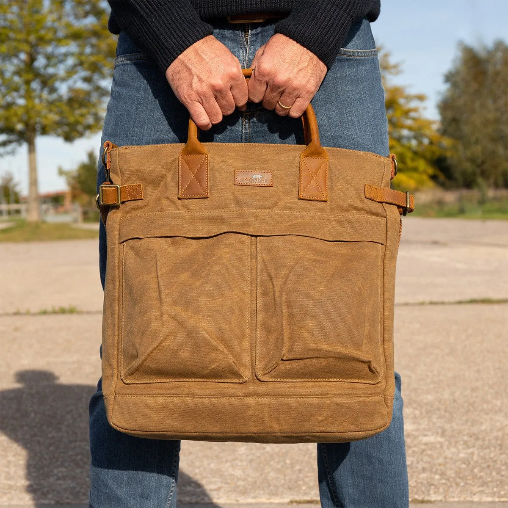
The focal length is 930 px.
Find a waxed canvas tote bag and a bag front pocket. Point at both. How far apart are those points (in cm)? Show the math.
Waxed canvas tote bag: pixel (249, 291), depth ~ 126.1 cm
Bag front pocket: pixel (186, 309), depth ~ 124.9 cm
Gap in the image plane ~ 8.9 cm
Depth gap = 126.1 - 124.9 = 1.2 cm
Total distance = sqrt(gap in the image plane**2 + depth gap**2) = sqrt(8.9**2 + 1.2**2) = 9.0 cm
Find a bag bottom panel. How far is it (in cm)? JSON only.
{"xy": [253, 417], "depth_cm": 124.4}
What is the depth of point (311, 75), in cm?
128.3
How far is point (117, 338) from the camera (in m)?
1.282
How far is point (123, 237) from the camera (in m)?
1.292
